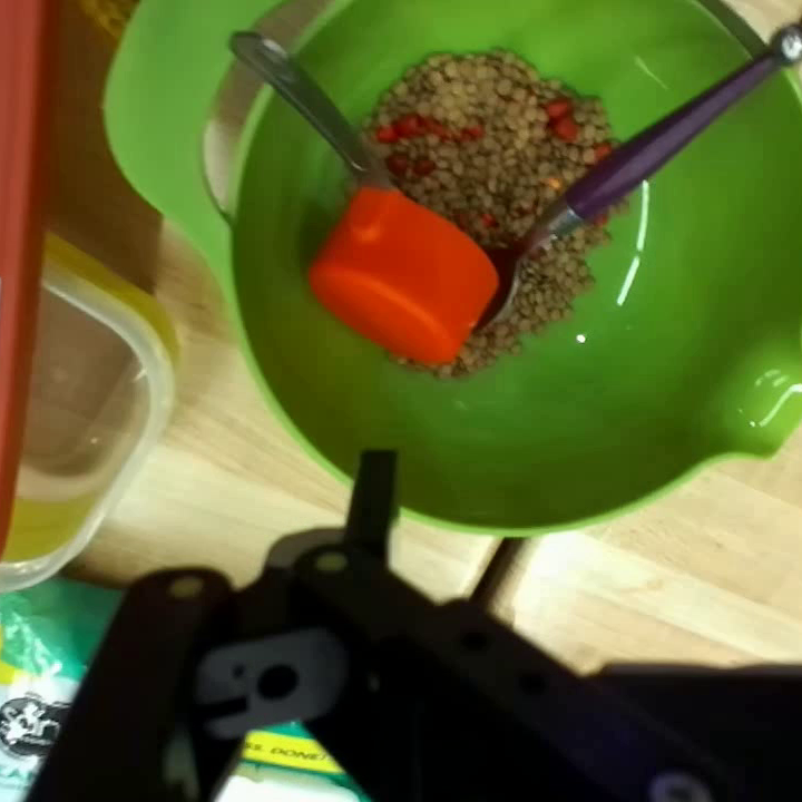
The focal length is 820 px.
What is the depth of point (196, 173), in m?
0.234
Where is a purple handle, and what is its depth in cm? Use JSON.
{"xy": [643, 154], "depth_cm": 26.0}
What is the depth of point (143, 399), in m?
0.280
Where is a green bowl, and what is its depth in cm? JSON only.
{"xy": [668, 382], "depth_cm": 31.5}
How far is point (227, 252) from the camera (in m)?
0.238
